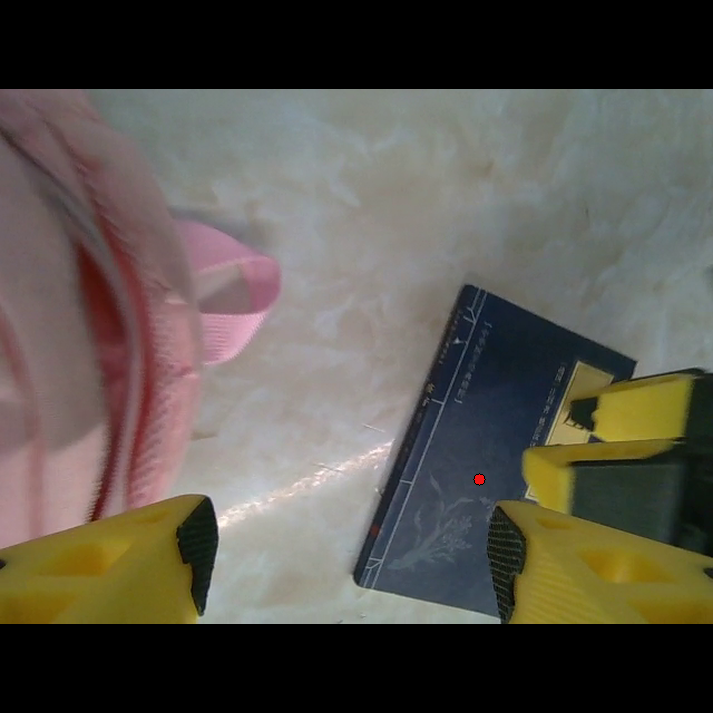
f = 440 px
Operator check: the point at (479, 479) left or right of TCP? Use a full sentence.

To grasp the point at (479, 479), the jaws have to slide right.

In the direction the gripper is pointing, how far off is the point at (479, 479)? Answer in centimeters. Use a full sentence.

The approach depth from the fingertips to the point at (479, 479) is about 13.8 centimetres.

